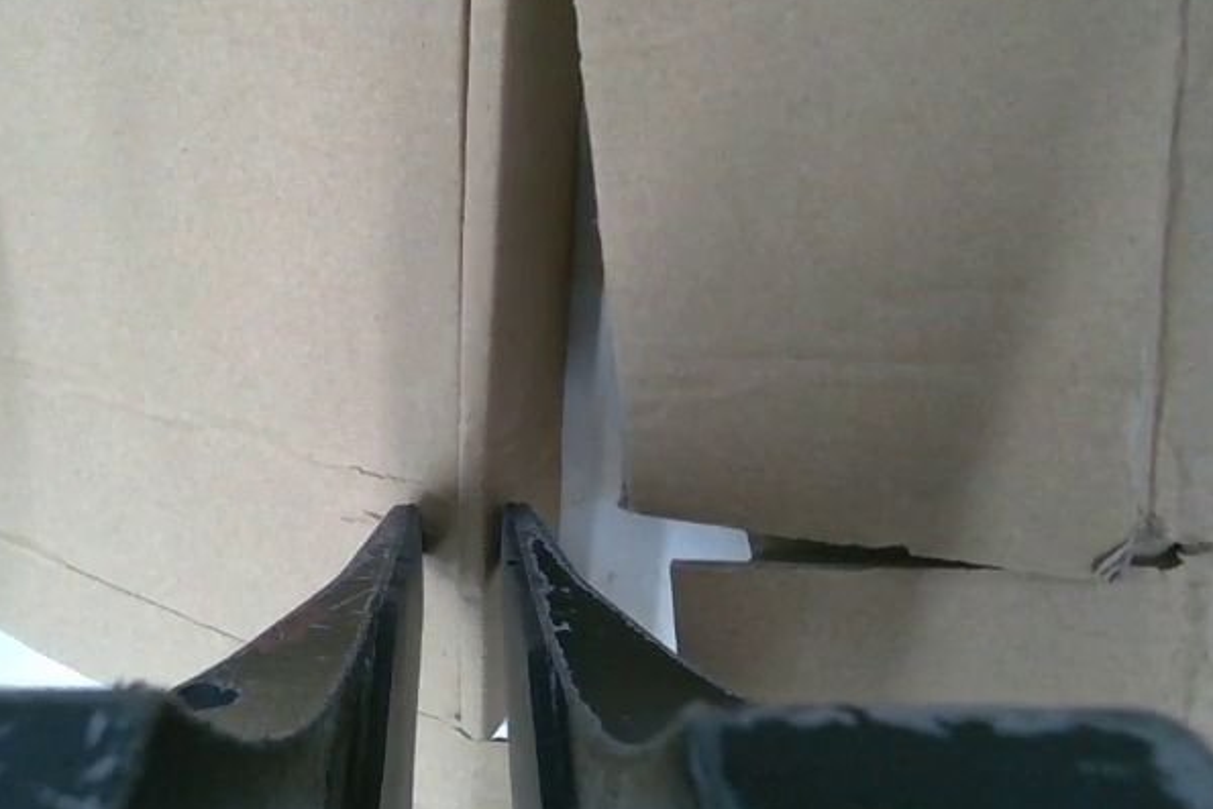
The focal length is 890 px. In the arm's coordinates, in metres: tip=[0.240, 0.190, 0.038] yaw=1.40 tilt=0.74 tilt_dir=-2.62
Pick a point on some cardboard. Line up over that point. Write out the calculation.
Cardboard: pixel (1209, 640)
Going straight down, the gripper lands at: (464, 522)
Gap right in the image ≈ 0.098 m
Gap up in the image ≈ 0.012 m, ignoring height (the point only appears below the landing spot because of the viewpoint)
Image right, in the arm's axes = (cos(yaw), sin(yaw)) = (cos(1.40), sin(1.40)) = (0.170, 0.985)
Image up, in the arm's axes = (-sin(yaw), cos(yaw)) = (-0.985, 0.170)
Move = gap right * image right + gap up * image up = 0.098 * (0.170, 0.985) + 0.012 * (-0.985, 0.170) = (0.005, 0.099) m
Target = tip + move = (0.240, 0.190) + (0.005, 0.099) = (0.245, 0.289) m
Distance to move = sqrt(0.005^2 + 0.099^2) = 0.099 m
Lined up before the move (within 0.02 m)? 0.099 >= 0.02, so no
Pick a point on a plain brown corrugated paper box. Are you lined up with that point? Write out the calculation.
Plain brown corrugated paper box: pixel (178, 159)
Going straight down, the gripper lands at: (464, 522)
Gap right in the image ≈ -0.056 m
Gap up in the image ≈ 0.057 m
Image right, in the arm's axes = (cos(yaw), sin(yaw)) = (cos(1.40), sin(1.40)) = (0.170, 0.985)
Image up, in the arm's axes = (-sin(yaw), cos(yaw)) = (-0.985, 0.170)
Move = gap right * image right + gap up * image up = -0.056 * (0.170, 0.985) + 0.057 * (-0.985, 0.170) = (-0.066, -0.045) m
Target = tip + move = (0.240, 0.190) + (-0.066, -0.045) = (0.174, 0.145) m
Distance to move = sqrt((-0.066)^2 + (-0.045)^2) = 0.080 m
Lined up (within 0.02 m)? 0.080 >= 0.02, so no
